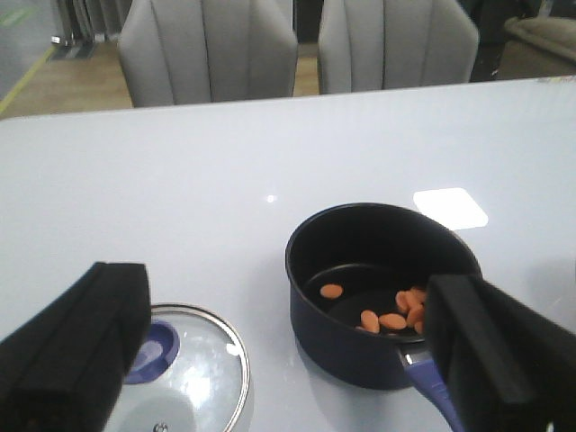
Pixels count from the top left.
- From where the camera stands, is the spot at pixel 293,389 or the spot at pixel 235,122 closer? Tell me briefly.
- The spot at pixel 293,389 is nearer the lens.
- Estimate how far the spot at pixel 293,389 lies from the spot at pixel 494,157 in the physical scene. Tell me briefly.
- Close to 0.516 m.
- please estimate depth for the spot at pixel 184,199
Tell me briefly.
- About 0.616 m.
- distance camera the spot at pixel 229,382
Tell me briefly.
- Maybe 0.397 m.
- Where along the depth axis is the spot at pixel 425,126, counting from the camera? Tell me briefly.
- It's about 0.801 m away.
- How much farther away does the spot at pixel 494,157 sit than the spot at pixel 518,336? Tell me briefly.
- By about 0.635 m.
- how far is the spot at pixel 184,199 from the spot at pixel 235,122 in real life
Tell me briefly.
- Estimated: 0.241 m.
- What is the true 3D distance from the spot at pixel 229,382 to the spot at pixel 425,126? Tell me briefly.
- approx 0.582 m
